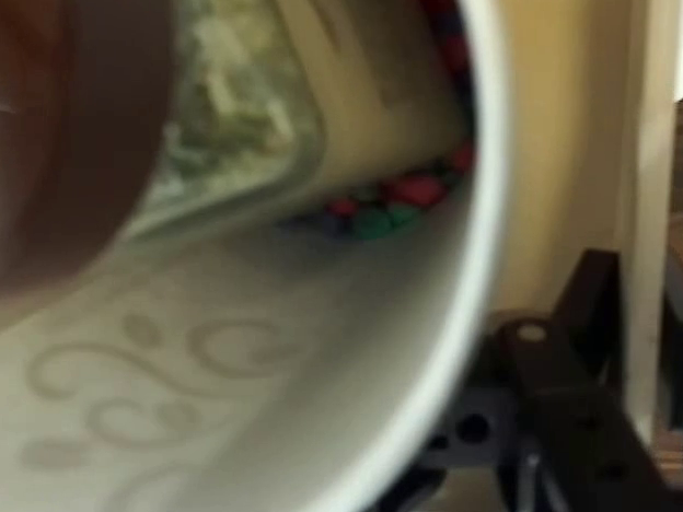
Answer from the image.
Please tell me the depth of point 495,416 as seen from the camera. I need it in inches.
Close to 4.6 inches.
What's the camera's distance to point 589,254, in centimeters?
15.4 centimeters from the camera.
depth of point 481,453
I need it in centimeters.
Close to 12.1 centimeters.
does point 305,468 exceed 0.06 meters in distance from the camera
yes
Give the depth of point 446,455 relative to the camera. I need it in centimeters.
Maybe 12.2 centimeters.
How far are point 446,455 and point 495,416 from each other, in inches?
0.4 inches
